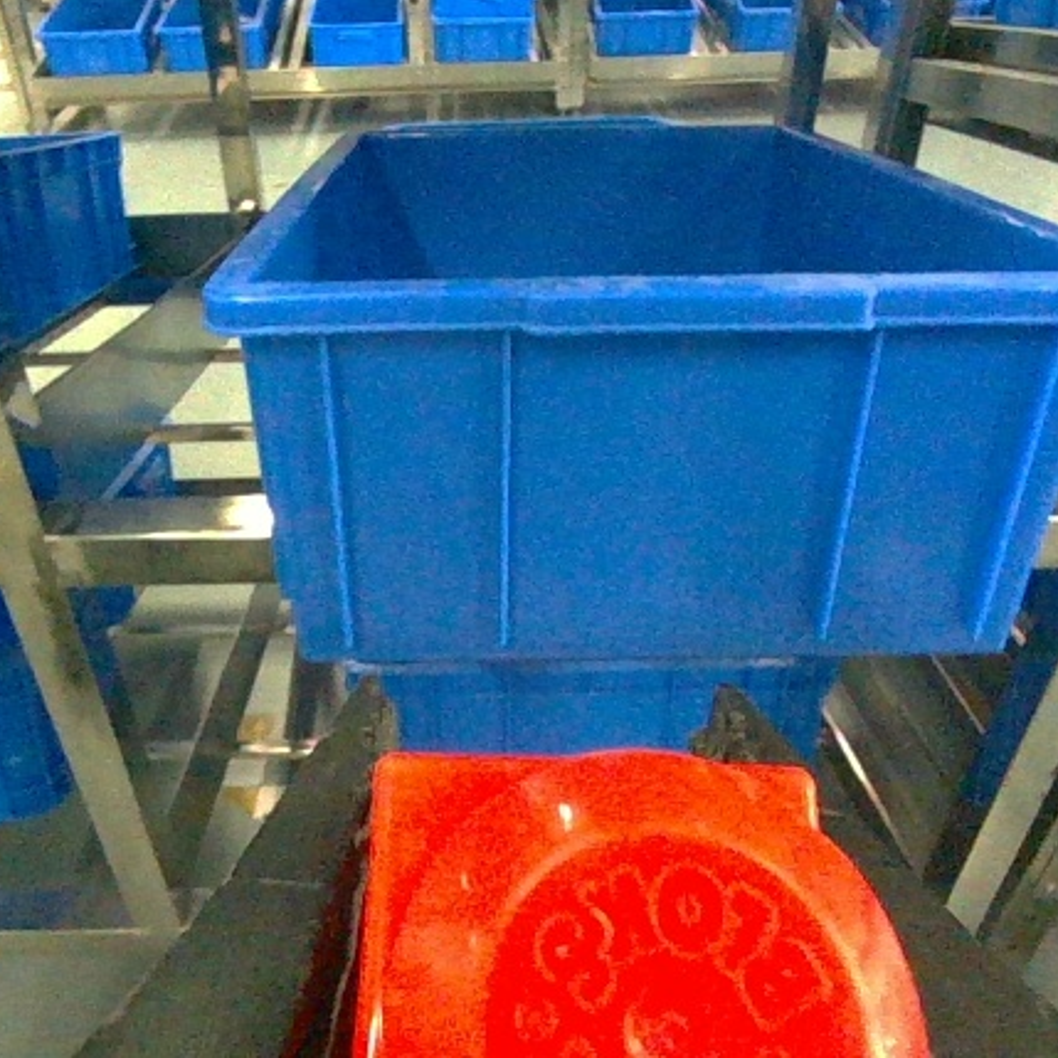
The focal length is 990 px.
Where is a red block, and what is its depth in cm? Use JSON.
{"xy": [632, 911], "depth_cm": 6.0}
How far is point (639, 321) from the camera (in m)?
0.347
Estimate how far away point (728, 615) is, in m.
0.424
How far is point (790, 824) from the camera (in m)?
0.070
